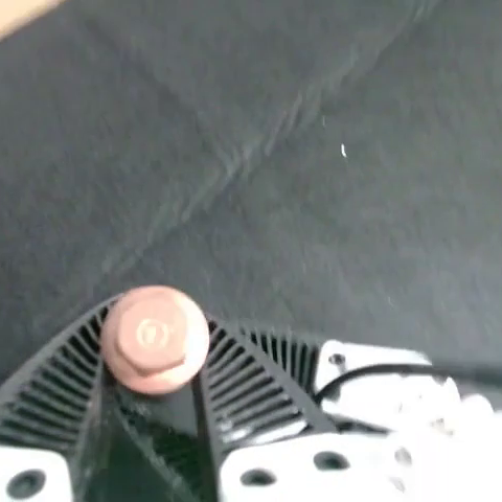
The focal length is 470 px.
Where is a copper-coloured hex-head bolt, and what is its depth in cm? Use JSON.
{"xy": [154, 329], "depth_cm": 10.1}
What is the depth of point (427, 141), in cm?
31.9
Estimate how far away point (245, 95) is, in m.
0.320
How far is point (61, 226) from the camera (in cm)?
28.8
